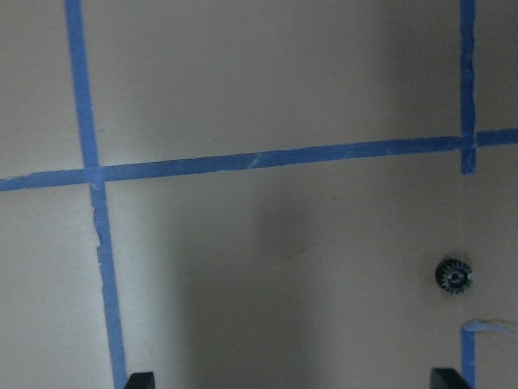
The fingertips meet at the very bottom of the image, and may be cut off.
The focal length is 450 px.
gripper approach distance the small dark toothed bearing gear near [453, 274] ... 13 centimeters
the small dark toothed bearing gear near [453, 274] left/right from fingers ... right 11 centimeters
